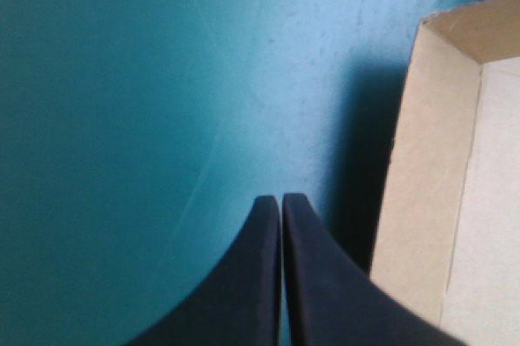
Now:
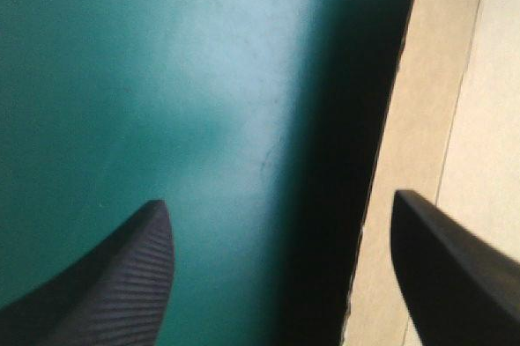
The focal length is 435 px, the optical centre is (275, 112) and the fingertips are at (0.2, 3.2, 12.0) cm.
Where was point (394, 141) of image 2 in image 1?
[393, 218]
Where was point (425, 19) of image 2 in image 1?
[415, 121]
